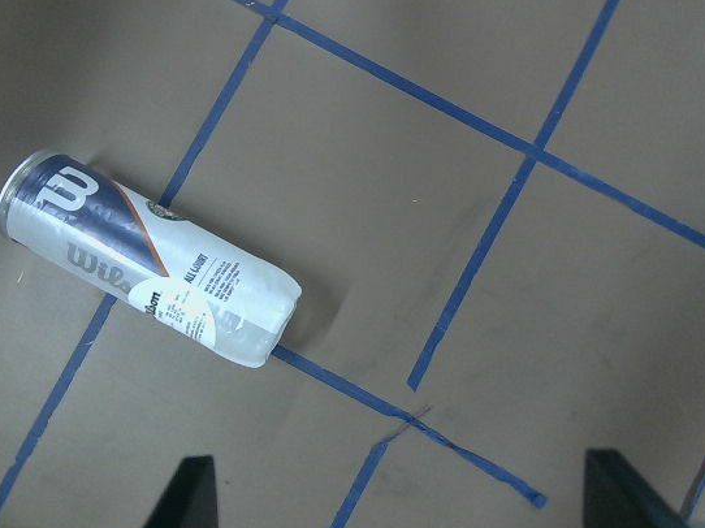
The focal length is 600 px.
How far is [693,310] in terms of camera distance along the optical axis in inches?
19.25

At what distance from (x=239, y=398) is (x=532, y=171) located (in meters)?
0.300

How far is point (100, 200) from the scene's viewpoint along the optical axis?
41.9 cm

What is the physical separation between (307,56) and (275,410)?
0.289m

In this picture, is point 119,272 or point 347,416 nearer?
point 119,272

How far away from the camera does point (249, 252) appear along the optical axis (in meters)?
0.487

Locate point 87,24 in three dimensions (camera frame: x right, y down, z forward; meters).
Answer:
(-0.219, -0.199, 0.493)

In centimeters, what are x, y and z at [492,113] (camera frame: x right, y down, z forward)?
(11.5, -12.4, 49.4)

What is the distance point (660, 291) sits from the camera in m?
0.489

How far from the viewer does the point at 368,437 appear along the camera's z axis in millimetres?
483

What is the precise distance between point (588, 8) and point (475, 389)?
32.9 cm

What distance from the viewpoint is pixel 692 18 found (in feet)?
1.634

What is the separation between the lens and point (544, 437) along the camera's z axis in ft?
1.588

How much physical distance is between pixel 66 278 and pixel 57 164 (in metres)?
0.105

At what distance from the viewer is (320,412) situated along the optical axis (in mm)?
483

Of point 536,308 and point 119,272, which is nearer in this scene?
point 119,272

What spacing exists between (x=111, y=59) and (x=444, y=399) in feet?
1.274

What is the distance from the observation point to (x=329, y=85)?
0.493 m

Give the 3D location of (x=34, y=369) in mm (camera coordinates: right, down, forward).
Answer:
(-254, 85, 482)

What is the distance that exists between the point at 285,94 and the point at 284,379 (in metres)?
0.232
